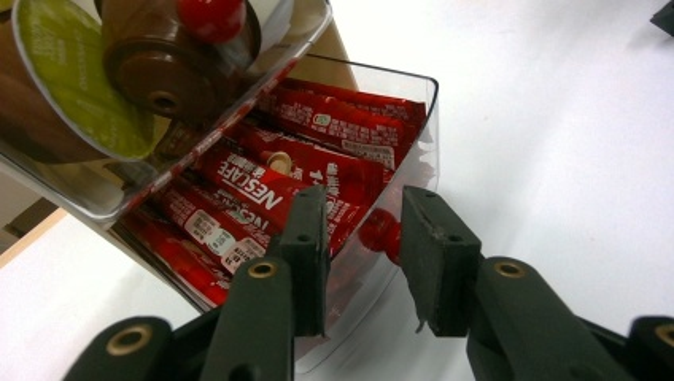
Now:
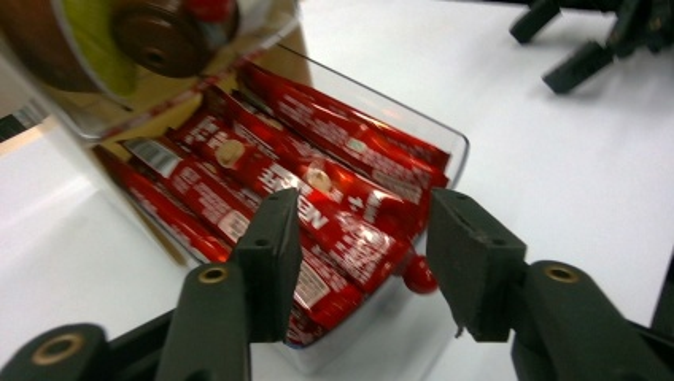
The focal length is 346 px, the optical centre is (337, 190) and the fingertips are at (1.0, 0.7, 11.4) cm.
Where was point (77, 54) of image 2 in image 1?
[65, 120]
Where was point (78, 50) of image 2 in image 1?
[63, 114]
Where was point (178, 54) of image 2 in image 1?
[190, 92]
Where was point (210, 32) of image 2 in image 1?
[230, 54]
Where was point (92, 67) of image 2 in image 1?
[88, 131]
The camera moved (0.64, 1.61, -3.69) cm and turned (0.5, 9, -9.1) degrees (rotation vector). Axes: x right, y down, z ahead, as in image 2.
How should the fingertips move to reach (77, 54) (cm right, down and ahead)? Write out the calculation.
Same point in image 1: (65, 120)
Lens distortion: small
Without the rotation = (65, 120) rotated by (-0.5, -9, 9.1) degrees = (-17, 60)
Shift in x = -17 - 77 = -94 px
Pixels from centre = -17 - 337 = -354 px
Depth = (focal length * move right - pixels from centre * move ahead) / shift = (346 * 0.64 - (-354) * (-3.69)) / (-94) = (221.44 - 1306.26) / (-94) = -1084.82 / (-94) = 11.5 cm
Right of the camera = (x - centre x) * depth / focal length = (77 - 337) * 11.5 / 346 = -8.6 cm
Down from the camera = (y - centre y) * depth / focal length = (54 - 190) * 11.5 / 346 = -4.5 cm
From the fingertips = (right, down, depth) - fingertips = (-8.6, -4.5, 11.5) - (1.0, 0.7, 11.4) = (-9.6, -5.2, 0.1) cm
Between the fingers? no
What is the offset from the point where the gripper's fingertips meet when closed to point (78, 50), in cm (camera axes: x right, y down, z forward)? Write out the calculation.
Same point in image 1: (63, 114)
Lens distortion: small
Without the rotation = (63, 114) rotated by (-0.5, -9, 9.1) degrees = (-19, 52)
Shift in x = -19 - 78 = -97 px
Pixels from centre = -19 - 337 = -356 px
Depth = (focal length * move right - pixels from centre * move ahead) / shift = (346 * 0.64 - (-356) * (-3.69)) / (-97) = (221.44 - 1313.64) / (-97) = -1092.2 / (-97) = 11.3 cm
Right of the camera = (x - centre x) * depth / focal length = (78 - 337) * 11.3 / 346 = -8.5 cm
Down from the camera = (y - centre y) * depth / focal length = (50 - 190) * 11.3 / 346 = -4.6 cm
From the fingertips = (right, down, depth) - fingertips = (-8.5, -4.6, 11.3) - (1.0, 0.7, 11.4) = (-9.5, -5.3, -0.1) cm
Between the fingers? no
